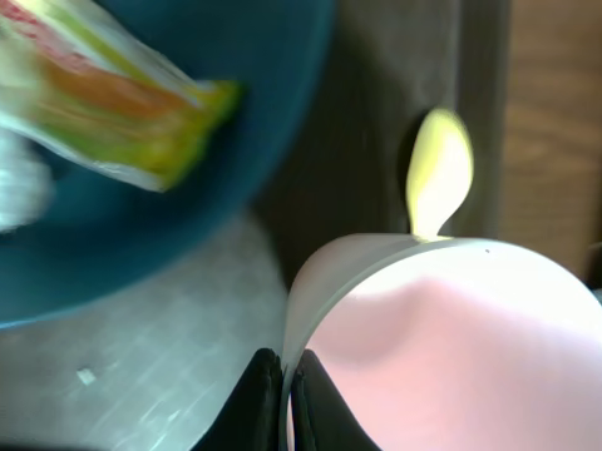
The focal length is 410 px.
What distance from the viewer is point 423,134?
0.606 ft

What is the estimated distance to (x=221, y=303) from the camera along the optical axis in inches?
6.66

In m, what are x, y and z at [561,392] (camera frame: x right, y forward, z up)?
(0.063, 0.101, -0.041)

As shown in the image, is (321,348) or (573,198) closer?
(321,348)

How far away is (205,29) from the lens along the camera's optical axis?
147 millimetres

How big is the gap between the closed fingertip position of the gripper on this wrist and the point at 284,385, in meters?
0.01

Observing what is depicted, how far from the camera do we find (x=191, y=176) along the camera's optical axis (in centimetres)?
12.8

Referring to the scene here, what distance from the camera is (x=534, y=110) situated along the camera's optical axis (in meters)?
0.21

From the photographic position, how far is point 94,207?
0.433 ft

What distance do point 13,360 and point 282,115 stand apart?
13.4cm

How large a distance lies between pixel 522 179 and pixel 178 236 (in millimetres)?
182

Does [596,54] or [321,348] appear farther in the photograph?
[596,54]

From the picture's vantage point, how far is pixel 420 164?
184mm

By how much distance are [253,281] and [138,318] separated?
4.9 centimetres

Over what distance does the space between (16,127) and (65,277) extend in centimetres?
4.5

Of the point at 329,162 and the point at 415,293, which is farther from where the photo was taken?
the point at 329,162

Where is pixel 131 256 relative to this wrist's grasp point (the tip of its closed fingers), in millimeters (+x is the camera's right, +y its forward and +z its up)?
(-44, 22, 25)

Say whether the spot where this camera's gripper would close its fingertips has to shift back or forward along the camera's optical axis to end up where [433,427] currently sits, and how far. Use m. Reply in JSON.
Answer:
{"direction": "forward", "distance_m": 0.031}

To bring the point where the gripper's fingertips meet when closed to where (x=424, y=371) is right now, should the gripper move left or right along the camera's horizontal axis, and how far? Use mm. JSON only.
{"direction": "right", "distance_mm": 48}

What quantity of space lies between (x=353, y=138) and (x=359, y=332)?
8.2cm

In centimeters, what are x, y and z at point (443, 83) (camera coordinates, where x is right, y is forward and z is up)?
(6.5, 19.1, 6.6)

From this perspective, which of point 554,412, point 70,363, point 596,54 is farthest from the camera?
point 596,54

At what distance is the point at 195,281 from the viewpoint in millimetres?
164

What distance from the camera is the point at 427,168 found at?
185mm

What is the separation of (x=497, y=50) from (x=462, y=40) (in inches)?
0.79

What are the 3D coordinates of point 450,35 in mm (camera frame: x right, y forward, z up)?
(68, 189, 87)

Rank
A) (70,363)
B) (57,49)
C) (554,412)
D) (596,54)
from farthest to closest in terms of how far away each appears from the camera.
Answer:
(596,54) > (70,363) > (57,49) > (554,412)
